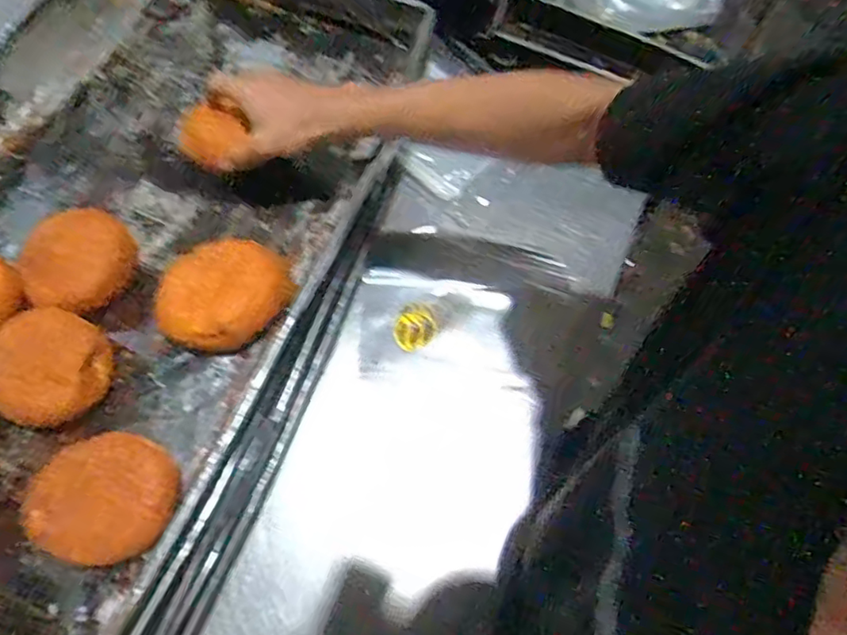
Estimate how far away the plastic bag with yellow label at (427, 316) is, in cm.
67.9
